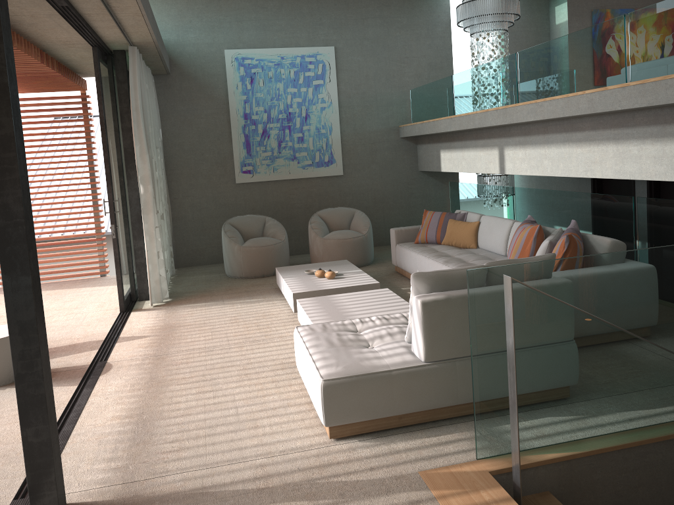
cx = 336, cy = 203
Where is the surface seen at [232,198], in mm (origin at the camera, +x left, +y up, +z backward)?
(1632, 86, -9096)

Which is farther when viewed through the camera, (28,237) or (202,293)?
(202,293)

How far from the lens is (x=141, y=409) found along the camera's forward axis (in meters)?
3.85

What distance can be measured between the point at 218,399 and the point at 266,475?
3.53 feet

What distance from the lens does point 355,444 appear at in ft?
10.4

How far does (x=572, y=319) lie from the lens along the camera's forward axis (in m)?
3.01

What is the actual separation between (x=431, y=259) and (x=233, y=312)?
7.14 ft

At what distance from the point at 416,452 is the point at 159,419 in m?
1.66

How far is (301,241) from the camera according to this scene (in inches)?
369

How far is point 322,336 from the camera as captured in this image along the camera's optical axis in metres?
3.79

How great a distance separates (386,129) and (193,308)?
461 cm

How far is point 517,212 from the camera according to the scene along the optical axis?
7.72m

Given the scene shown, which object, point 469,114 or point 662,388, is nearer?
point 662,388

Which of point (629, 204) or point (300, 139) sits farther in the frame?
point (300, 139)

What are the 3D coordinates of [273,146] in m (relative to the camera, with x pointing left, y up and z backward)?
(1.00, 0.89, -9.14)

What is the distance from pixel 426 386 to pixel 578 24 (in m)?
8.28

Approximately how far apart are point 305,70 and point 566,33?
4.39 metres

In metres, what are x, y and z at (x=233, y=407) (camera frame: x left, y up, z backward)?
(0.67, -1.32, -3.78)

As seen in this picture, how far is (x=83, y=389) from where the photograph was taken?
426cm

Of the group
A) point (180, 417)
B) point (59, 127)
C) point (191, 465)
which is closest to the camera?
point (191, 465)

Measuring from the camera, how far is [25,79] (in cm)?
717

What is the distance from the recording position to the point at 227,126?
29.5ft

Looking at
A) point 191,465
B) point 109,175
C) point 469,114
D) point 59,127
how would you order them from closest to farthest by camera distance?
1. point 191,465
2. point 109,175
3. point 469,114
4. point 59,127
